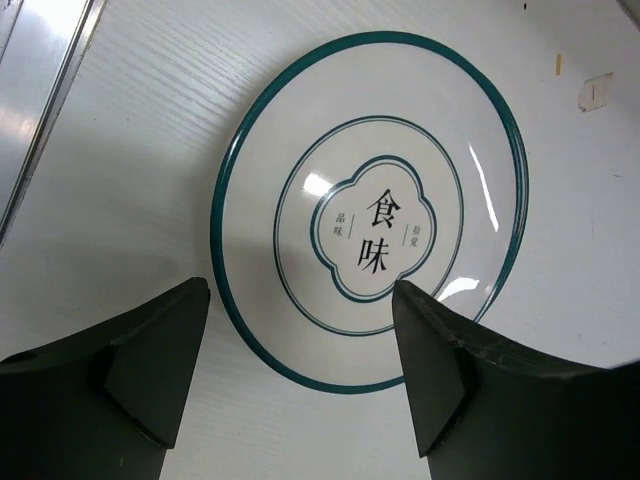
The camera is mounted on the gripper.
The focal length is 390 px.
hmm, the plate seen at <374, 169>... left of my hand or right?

Right

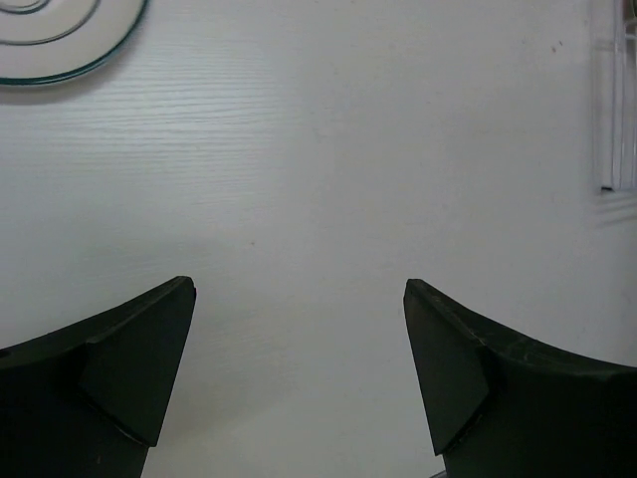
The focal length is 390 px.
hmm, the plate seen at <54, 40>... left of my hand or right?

Left

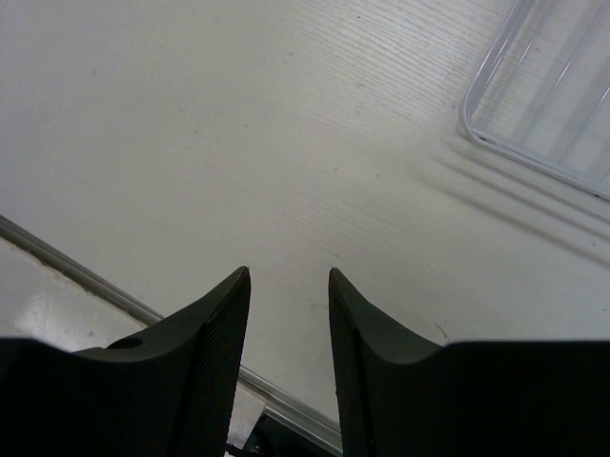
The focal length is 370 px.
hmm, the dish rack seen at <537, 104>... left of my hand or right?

Right

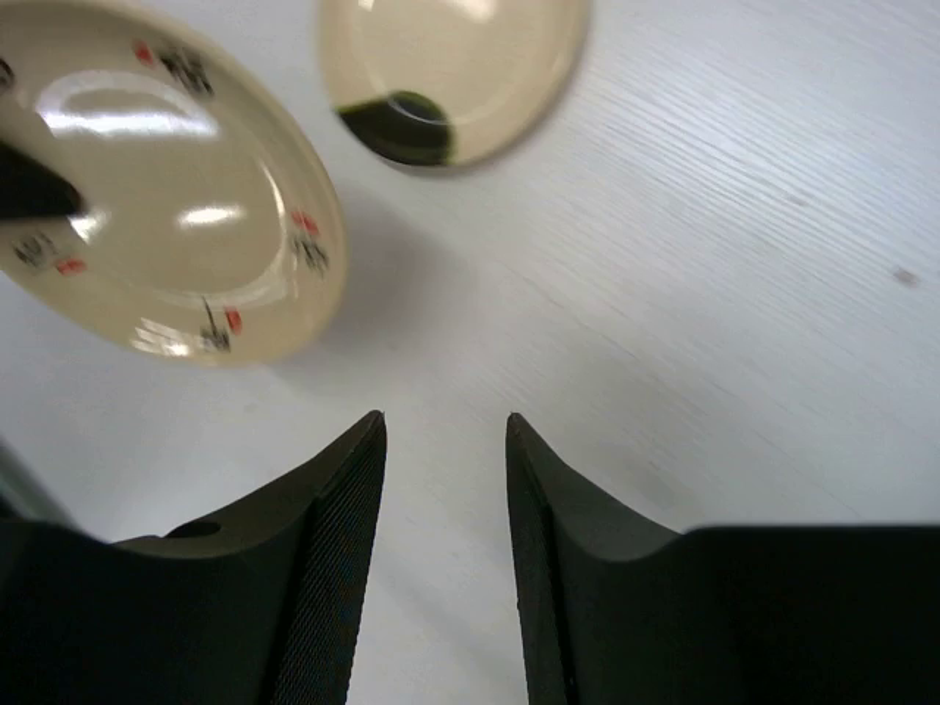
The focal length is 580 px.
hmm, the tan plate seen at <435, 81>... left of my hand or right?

Left

